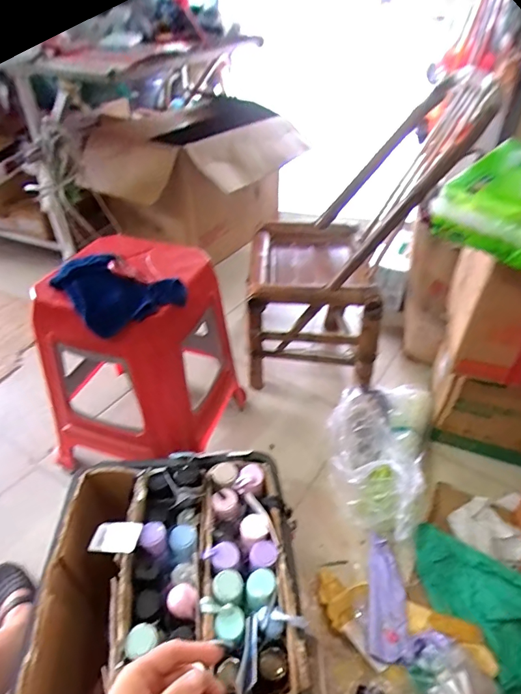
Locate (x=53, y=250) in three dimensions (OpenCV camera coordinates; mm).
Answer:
(-820, -381, 1675)

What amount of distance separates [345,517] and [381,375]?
49.6 cm

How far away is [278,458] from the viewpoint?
3.565ft

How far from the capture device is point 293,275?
1.17m

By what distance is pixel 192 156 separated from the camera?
54.07 inches

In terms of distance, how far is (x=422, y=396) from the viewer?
1102mm

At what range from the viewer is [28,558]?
86.9 centimetres

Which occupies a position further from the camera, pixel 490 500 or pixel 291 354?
pixel 291 354

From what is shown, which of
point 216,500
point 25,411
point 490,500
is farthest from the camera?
point 25,411

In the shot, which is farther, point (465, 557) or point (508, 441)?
point (508, 441)

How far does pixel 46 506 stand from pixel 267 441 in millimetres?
544

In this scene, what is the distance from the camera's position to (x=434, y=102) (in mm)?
986

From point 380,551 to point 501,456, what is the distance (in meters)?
0.45

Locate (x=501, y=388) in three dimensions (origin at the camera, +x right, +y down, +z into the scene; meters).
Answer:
(0.529, 0.091, 0.928)

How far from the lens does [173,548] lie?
25.05 inches

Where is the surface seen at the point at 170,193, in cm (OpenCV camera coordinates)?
(-30.3, -51.7, 141.7)

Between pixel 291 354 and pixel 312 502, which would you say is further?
pixel 291 354

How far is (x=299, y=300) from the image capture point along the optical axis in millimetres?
1031

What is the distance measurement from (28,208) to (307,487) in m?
1.28

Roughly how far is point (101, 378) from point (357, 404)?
2.308ft

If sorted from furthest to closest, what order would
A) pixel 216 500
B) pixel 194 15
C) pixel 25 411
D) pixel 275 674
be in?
pixel 194 15, pixel 25 411, pixel 216 500, pixel 275 674

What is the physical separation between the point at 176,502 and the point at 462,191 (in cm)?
66.5

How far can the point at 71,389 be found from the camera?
39.47 inches
